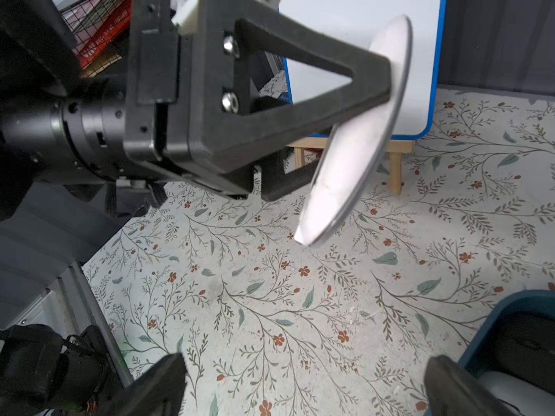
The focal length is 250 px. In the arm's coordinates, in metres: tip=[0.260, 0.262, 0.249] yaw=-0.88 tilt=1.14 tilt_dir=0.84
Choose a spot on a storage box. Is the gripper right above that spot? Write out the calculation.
Storage box: at (507, 304)
Where the gripper would land: (375, 409)
Error right in the picture ≈ 0.135 m
Error up in the picture ≈ 0.069 m
Picture right, in the arm's axes = (cos(yaw), sin(yaw)) = (cos(-0.88), sin(-0.88)) = (0.637, -0.771)
Picture up, in the arm's axes = (-sin(yaw), cos(yaw)) = (0.771, 0.637)
Move = error right * picture right + error up * picture up = 0.135 * (0.637, -0.771) + 0.069 * (0.771, 0.637) = (0.139, -0.060) m
New position = tip + move = (0.260, 0.262) + (0.139, -0.060) = (0.399, 0.202) m
Distance to move = sqrt(0.139^2 + (-0.060)^2) = 0.151 m
Lined up (within 0.02 m)? 0.151 >= 0.02, so no
